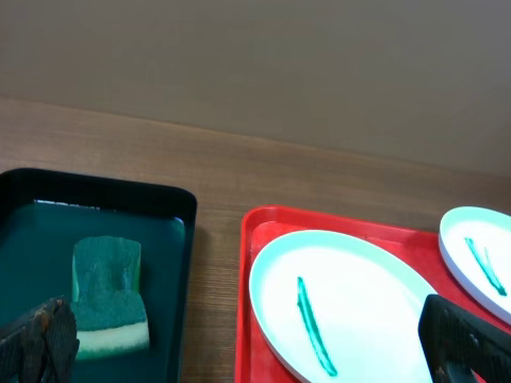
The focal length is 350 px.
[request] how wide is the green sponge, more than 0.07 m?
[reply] no
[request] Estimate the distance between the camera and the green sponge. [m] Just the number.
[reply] 0.235
